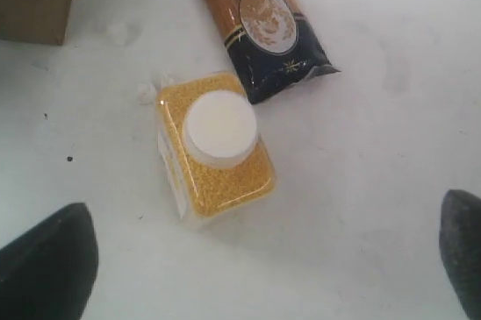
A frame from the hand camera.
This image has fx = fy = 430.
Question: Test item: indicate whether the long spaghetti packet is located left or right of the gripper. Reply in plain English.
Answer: To bring the tool in line with the long spaghetti packet, nudge it left.

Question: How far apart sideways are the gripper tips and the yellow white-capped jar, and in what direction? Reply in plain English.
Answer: Relative to the jaws, the side-to-side position of the yellow white-capped jar is 0.023 meters to the left.

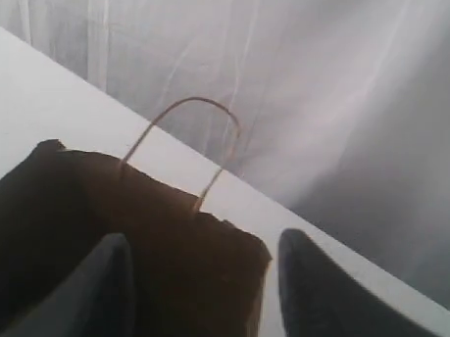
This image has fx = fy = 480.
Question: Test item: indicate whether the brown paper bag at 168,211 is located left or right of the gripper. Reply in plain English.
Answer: To bring the tool in line with the brown paper bag at 168,211, nudge it left.

